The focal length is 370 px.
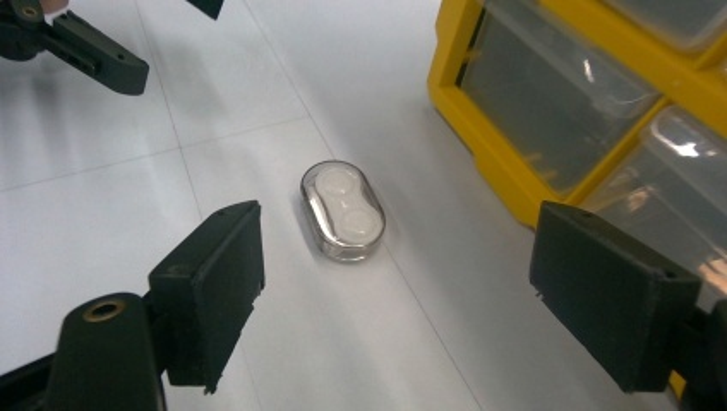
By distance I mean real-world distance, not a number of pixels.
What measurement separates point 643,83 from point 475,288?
12.7 cm

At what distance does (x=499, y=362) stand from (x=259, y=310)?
0.127m

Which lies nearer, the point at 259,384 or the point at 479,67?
the point at 259,384

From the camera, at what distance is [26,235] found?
0.201m

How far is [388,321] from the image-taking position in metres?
0.198

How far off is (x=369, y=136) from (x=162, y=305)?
8.79 inches

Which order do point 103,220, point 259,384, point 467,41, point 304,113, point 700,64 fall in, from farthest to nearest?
point 304,113 > point 467,41 > point 103,220 > point 259,384 > point 700,64

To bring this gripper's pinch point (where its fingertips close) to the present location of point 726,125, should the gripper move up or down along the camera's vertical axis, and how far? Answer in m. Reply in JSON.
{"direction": "up", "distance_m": 0.035}

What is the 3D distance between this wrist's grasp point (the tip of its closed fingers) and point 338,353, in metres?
0.103

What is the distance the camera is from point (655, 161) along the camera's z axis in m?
0.165

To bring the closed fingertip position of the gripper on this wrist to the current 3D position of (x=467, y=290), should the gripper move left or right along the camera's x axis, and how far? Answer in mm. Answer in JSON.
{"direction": "right", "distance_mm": 51}

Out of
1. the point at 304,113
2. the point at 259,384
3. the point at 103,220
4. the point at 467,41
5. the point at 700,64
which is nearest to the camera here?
the point at 700,64

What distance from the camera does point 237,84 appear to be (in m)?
0.288

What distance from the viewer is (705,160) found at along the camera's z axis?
0.466 feet

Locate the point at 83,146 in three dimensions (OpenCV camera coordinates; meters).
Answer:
(-0.180, -0.038, 0.239)

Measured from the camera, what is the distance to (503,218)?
24.3 centimetres

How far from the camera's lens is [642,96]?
0.156 m

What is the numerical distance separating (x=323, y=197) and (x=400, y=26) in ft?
0.755

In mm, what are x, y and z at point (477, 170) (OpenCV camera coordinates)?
(81, -25, 265)

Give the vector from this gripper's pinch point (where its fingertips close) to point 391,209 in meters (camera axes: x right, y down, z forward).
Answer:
(0.010, -0.003, 0.126)

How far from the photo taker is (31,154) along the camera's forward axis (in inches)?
9.06

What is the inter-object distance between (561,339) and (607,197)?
3.14 inches

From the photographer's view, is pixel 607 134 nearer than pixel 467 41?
Yes

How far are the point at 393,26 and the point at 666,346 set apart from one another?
0.354 m

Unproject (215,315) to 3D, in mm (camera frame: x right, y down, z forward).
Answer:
(-28, 21, 70)

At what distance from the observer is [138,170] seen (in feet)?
0.766
